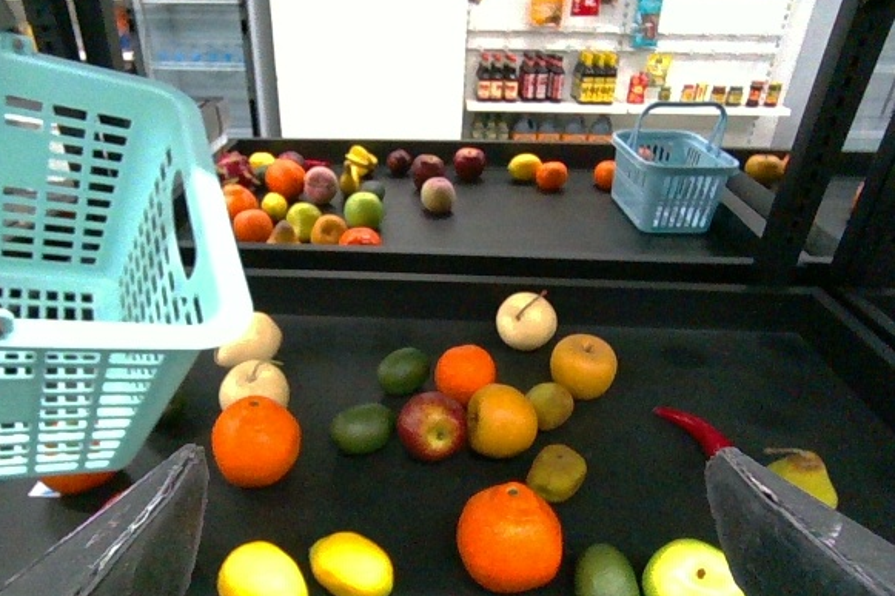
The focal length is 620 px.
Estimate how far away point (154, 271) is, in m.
0.509
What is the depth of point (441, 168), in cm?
147.7
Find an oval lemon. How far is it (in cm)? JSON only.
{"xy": [351, 565], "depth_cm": 54.3}
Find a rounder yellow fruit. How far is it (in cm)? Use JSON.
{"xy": [262, 584], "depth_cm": 51.5}
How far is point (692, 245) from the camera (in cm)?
120.0
